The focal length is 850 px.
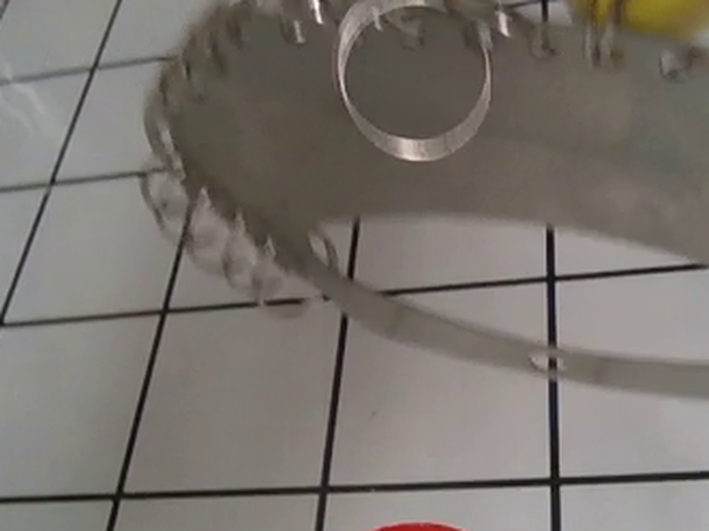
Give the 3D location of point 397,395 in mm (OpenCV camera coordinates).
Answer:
(20, 59, 381)

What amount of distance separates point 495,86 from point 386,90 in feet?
0.061

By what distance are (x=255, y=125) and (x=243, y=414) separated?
0.263 metres

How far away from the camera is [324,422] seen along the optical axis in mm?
384

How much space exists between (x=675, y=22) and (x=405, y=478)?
269mm

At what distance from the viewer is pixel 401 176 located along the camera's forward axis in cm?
15.3

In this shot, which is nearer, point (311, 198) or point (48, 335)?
point (311, 198)

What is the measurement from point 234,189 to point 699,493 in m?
0.235

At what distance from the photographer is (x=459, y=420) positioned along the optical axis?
36.3 cm

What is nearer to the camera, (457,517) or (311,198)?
(311,198)

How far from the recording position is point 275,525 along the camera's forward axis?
1.188 ft

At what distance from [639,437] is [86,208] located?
343mm

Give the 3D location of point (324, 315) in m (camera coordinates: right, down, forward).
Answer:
(-0.014, 0.025, 0.418)

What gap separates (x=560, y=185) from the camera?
140 millimetres

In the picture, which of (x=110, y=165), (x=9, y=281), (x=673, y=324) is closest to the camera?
(x=673, y=324)

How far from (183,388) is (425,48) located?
317 mm

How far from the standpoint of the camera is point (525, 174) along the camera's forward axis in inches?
5.57

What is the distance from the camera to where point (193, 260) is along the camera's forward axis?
0.420 meters

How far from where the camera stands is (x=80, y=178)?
0.534m

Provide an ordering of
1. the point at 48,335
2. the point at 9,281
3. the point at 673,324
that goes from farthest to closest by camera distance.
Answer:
the point at 9,281, the point at 48,335, the point at 673,324

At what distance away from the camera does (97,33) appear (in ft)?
2.029

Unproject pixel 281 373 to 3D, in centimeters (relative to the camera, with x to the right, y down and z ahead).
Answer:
(-3.4, 5.2, 40.7)
